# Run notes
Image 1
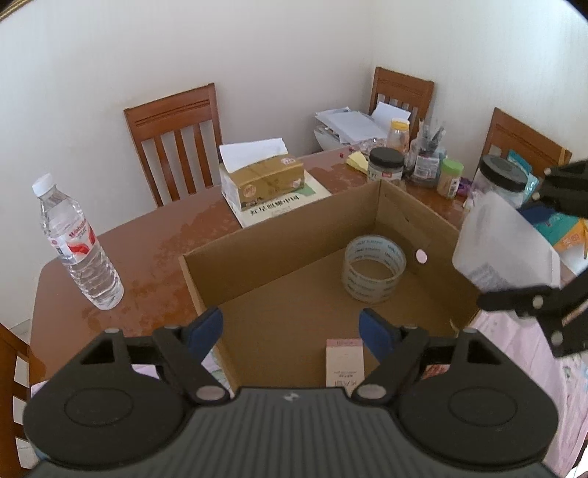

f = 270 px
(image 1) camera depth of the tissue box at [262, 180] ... 451 millimetres
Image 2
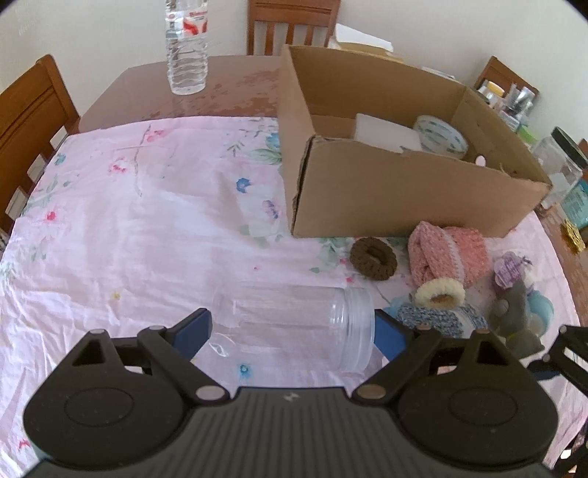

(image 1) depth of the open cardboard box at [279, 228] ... 322 millimetres
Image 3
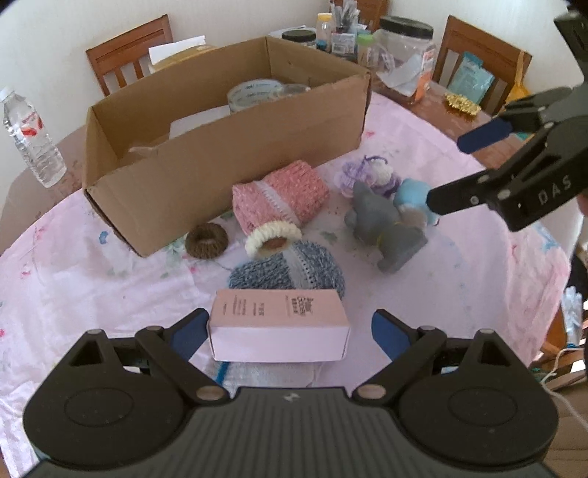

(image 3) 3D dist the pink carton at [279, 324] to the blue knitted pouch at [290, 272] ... 56 millimetres
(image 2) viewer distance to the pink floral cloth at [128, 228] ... 220 millimetres
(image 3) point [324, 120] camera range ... 251 millimetres
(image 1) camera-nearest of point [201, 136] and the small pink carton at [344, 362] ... The small pink carton at [344, 362]
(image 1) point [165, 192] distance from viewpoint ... 1113 millimetres
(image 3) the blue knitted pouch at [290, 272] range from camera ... 187 millimetres
